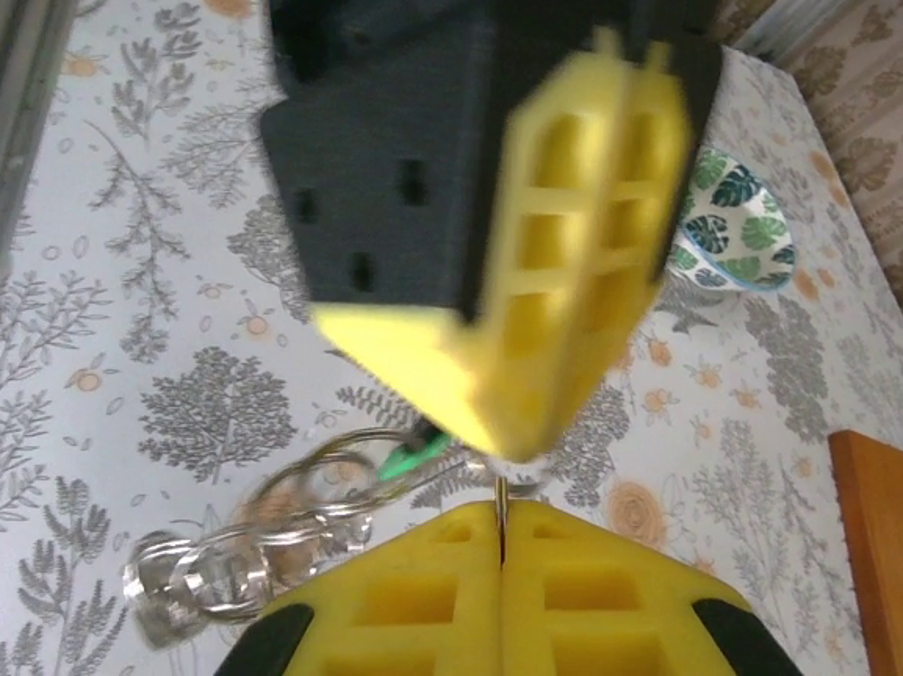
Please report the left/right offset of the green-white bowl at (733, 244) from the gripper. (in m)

right: 0.191 metres

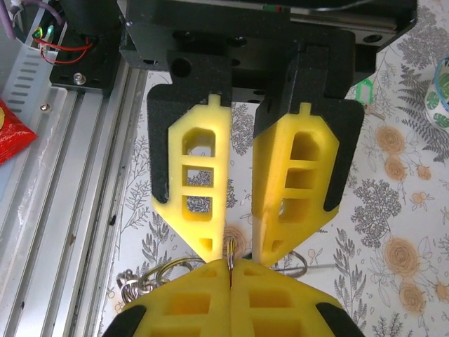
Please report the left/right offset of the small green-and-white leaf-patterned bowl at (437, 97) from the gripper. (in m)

right: 0.257 metres

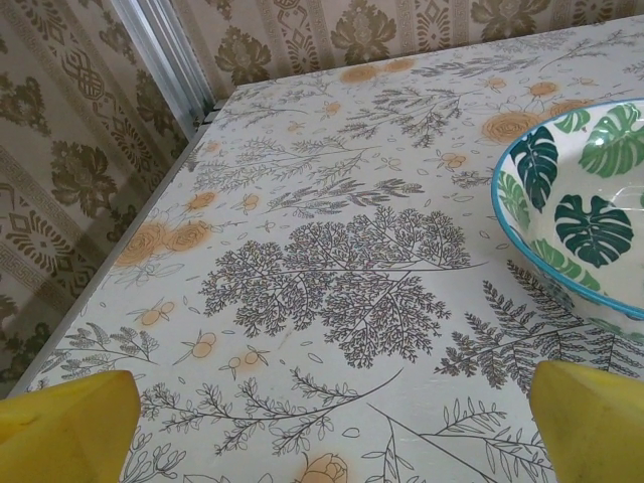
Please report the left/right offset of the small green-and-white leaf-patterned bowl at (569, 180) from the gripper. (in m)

right: 0.115 metres

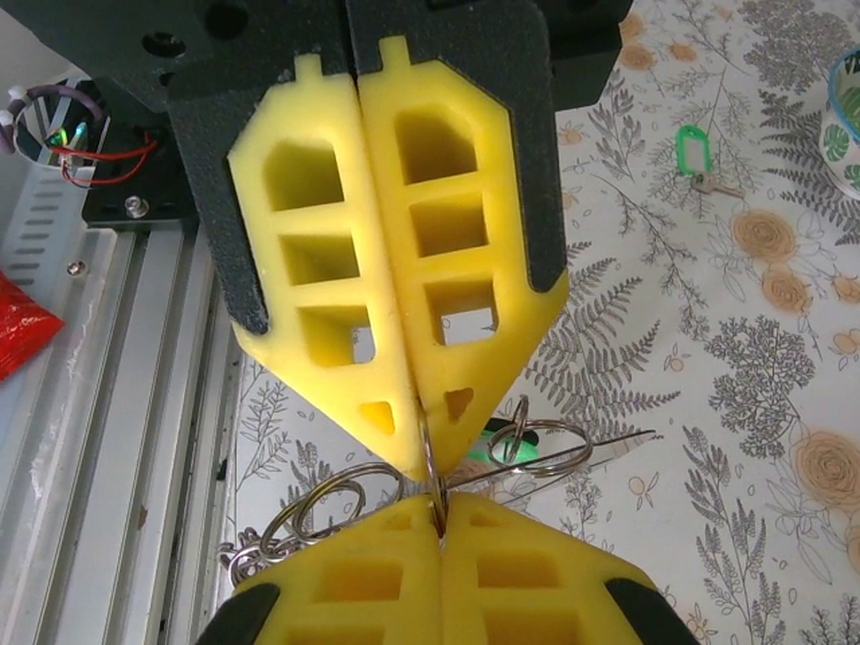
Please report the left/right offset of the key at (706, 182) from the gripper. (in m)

right: 0.183 metres

